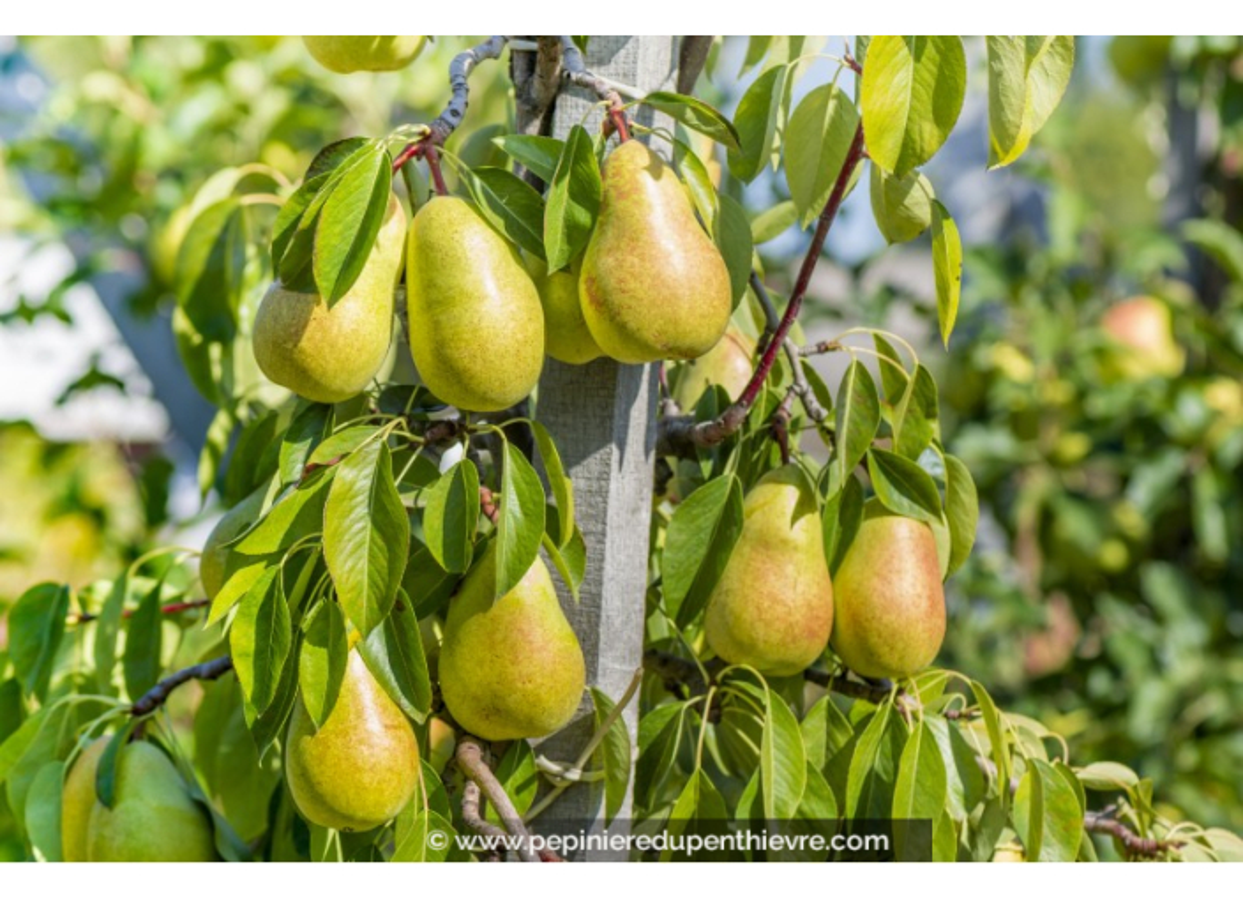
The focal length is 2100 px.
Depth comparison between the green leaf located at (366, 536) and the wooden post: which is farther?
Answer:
The wooden post
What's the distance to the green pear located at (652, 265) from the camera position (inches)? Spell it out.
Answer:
Thirty-five inches
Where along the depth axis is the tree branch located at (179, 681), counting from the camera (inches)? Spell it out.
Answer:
Forty-one inches
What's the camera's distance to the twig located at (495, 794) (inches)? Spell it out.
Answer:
Thirty-seven inches
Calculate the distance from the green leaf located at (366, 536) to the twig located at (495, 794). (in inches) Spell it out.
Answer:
Six inches
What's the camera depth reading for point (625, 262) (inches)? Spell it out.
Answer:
Thirty-five inches
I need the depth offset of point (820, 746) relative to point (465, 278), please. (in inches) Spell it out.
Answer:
Seven inches
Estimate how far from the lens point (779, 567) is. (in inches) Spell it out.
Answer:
Thirty-nine inches
